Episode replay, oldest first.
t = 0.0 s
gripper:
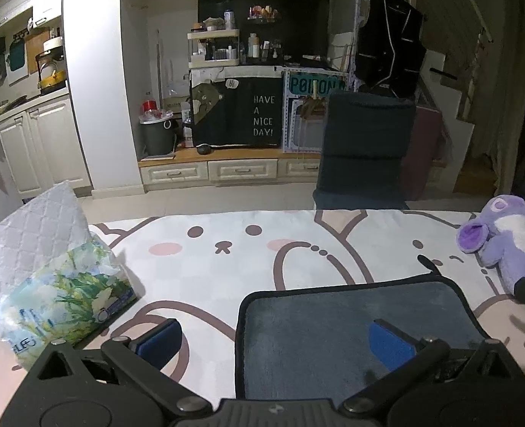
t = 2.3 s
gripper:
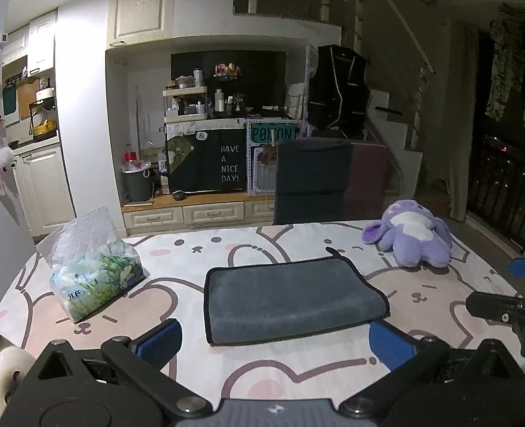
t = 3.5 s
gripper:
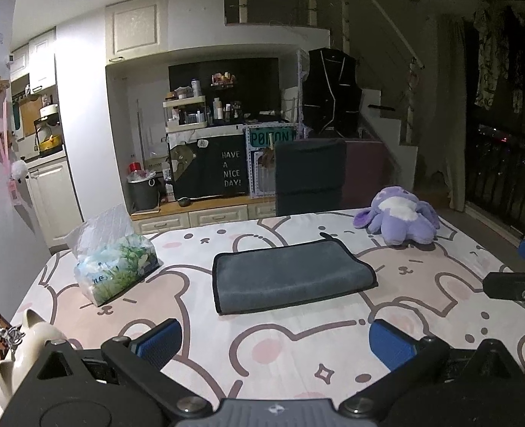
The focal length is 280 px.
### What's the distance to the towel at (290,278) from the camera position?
about 52.2 cm

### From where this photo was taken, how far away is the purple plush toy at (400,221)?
about 62.3 cm

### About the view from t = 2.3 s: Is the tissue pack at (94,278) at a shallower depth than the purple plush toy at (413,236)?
yes

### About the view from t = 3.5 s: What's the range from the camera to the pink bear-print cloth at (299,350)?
about 37.8 cm

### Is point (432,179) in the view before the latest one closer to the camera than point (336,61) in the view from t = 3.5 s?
no

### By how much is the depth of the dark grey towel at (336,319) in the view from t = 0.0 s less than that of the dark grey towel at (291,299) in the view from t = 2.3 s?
17.8 cm

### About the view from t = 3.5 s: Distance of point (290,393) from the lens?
about 31.2 cm

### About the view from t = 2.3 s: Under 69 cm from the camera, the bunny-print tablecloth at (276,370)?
yes

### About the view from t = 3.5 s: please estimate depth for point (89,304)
about 48.6 cm

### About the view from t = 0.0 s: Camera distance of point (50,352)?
about 7.0 cm

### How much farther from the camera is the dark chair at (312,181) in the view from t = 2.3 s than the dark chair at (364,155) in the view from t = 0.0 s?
27.9 cm

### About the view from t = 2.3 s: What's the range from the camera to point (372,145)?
about 194.0 cm

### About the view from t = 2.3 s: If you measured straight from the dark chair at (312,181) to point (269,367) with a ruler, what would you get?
about 108.9 cm

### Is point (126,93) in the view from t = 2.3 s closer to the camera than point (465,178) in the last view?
yes

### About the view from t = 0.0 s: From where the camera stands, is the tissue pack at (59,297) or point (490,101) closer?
the tissue pack at (59,297)

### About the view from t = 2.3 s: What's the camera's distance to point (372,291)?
about 45.4 cm

